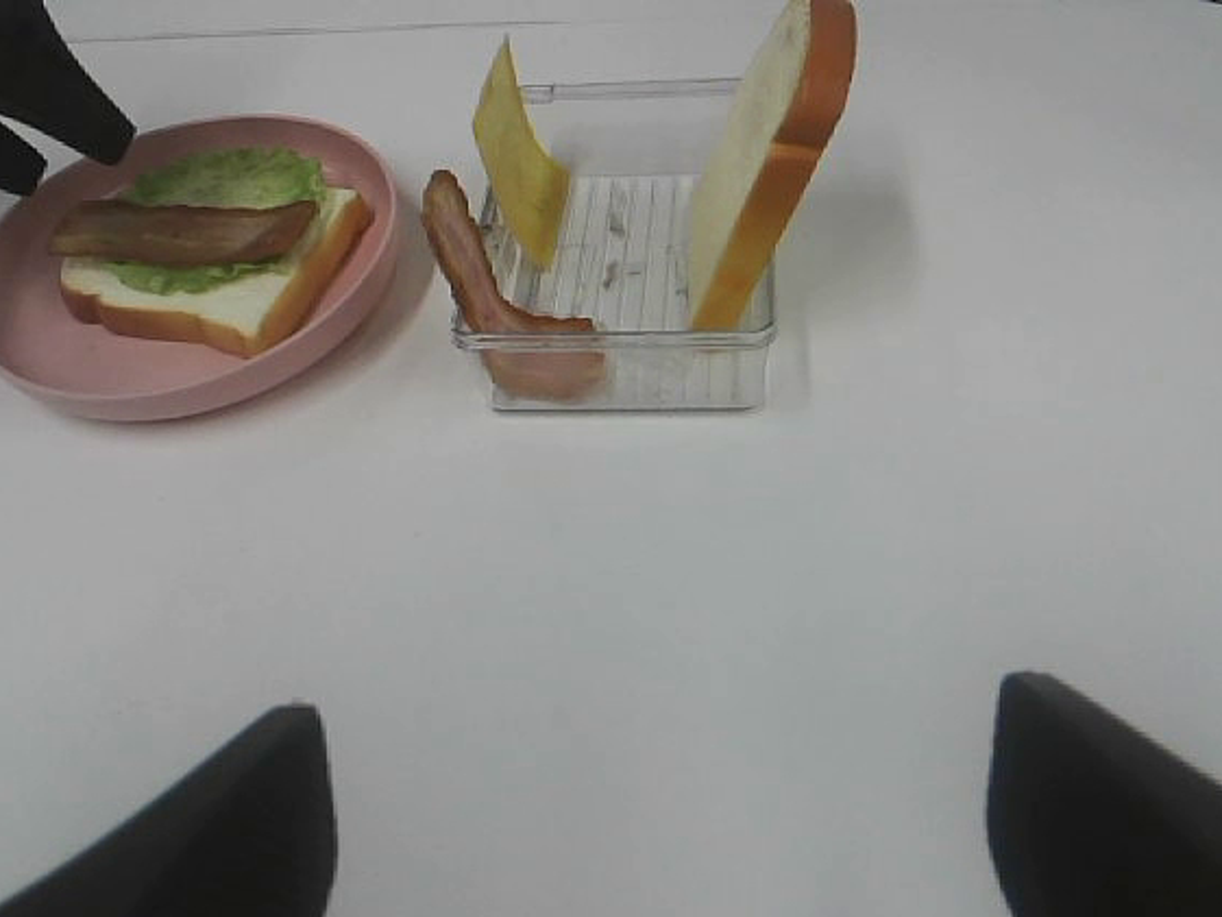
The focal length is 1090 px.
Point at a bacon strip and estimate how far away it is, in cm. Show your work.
Position in the image: (177, 238)
Opposite edges: (55, 232), (301, 234)
Size in pixels = sqrt((301 - 55)**2 + (234 - 232)**2) = 246 px
Physical size ~ 12.1 cm
Distance = focal length * physical size / size in pixels = 1090 * 12.1 / 246 = 53.6 cm
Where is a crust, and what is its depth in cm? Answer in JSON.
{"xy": [168, 325], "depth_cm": 51.2}
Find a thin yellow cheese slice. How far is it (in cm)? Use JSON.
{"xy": [526, 175], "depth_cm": 53.8}
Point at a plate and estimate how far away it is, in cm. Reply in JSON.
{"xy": [90, 371], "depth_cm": 51.0}
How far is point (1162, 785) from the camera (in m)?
0.092
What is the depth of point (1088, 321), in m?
0.493
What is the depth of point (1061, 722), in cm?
10.4
